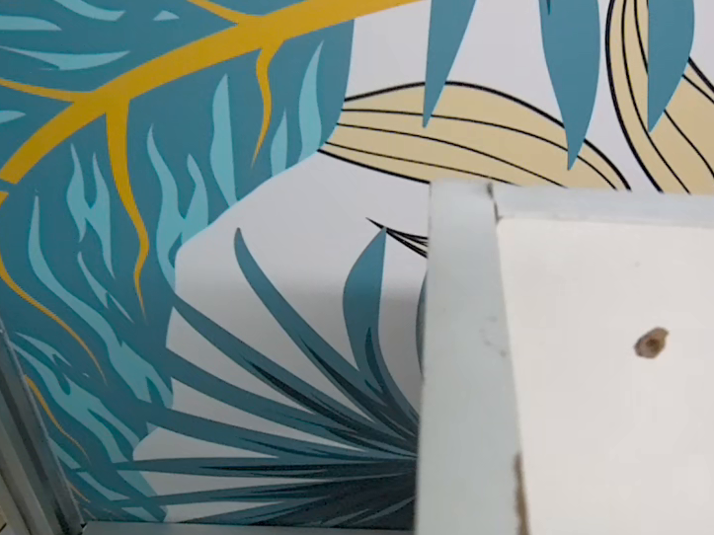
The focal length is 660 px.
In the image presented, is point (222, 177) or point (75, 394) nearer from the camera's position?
point (222, 177)

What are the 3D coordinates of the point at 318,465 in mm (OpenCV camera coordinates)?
(-27, 142, 493)

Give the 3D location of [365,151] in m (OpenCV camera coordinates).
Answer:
(0.008, -0.057, 0.385)

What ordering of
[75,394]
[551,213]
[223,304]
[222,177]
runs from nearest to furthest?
[551,213], [222,177], [223,304], [75,394]

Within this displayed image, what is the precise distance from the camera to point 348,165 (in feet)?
1.275

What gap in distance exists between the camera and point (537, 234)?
11.1cm

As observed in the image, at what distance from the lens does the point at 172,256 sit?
42.6cm

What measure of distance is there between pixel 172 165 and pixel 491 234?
1.062ft

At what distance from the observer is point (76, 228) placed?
42.5cm

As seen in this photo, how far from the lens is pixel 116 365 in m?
0.470

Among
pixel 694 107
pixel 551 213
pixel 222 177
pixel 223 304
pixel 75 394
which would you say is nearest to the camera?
pixel 551 213

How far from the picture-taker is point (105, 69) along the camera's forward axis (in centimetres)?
38.1

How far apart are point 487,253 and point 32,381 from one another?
460 mm

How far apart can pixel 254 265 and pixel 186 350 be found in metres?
0.082

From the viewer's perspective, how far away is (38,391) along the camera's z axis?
48.7 centimetres

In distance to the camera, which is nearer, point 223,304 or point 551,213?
point 551,213

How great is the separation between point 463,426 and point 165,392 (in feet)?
1.431

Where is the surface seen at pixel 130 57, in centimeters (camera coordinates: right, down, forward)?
(-11.1, -9.5, 37.7)

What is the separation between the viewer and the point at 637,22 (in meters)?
0.340

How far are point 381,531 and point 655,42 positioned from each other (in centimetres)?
36.7

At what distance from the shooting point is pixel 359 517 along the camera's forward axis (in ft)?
1.680

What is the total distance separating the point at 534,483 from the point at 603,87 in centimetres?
27.3

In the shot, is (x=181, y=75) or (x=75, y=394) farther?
(x=75, y=394)
